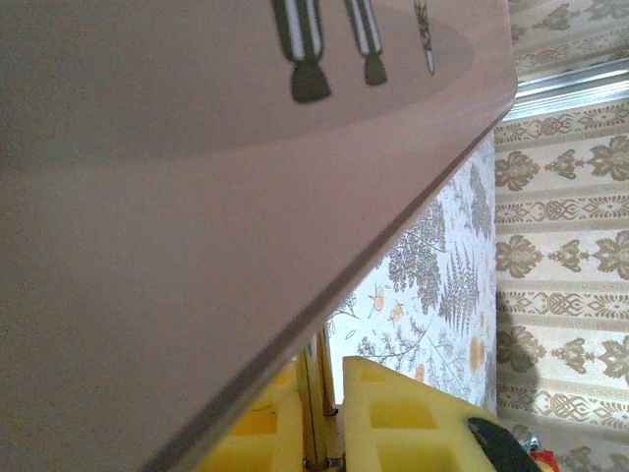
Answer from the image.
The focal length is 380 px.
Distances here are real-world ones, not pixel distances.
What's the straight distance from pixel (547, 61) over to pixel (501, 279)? 13.1 in
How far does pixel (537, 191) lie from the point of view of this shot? 23.8 in
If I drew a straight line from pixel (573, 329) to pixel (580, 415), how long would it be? 4.4 in
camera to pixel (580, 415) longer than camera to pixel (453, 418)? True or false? true
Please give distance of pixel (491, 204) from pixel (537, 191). 4.3 in
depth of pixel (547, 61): 22.0 in
